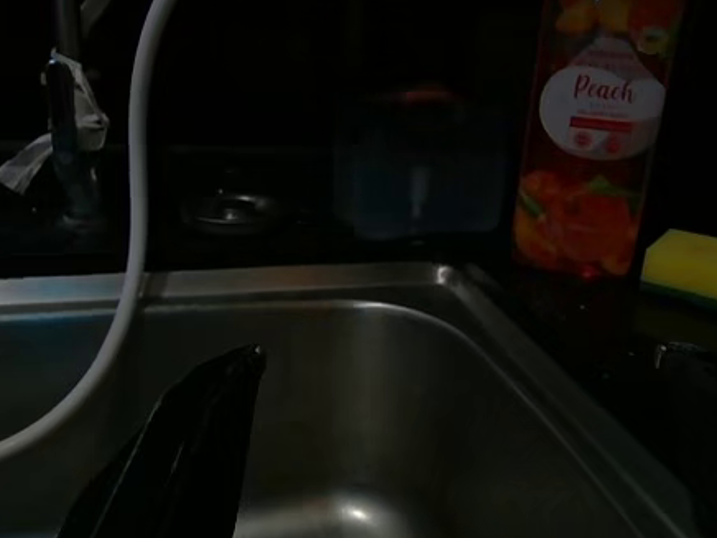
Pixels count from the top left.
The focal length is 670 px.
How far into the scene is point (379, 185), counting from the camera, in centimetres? 49.3 cm
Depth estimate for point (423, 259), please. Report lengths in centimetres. 50.4 cm
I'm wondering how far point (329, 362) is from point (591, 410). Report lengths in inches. 8.1 in
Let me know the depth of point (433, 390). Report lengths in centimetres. 45.9 cm
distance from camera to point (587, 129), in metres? 0.415 m
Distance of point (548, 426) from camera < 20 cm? No
